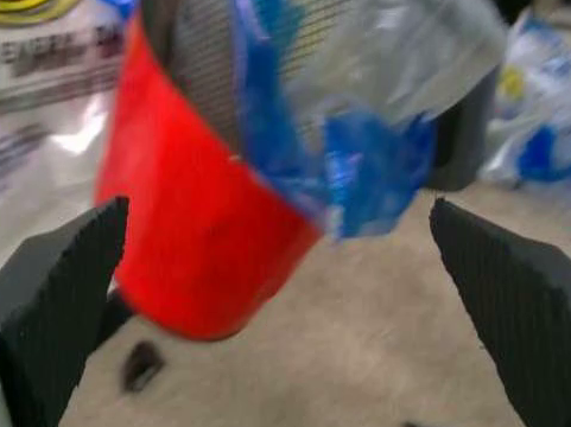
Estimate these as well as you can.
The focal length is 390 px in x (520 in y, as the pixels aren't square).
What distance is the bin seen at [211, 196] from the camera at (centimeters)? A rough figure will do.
Approximately 23 cm.
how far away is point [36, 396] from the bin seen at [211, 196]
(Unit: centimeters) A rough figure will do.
I'd say 16 cm.
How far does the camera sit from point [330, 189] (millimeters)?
It's 181 mm away.
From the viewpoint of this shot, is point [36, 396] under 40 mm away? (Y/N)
N
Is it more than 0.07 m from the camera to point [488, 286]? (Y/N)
Y
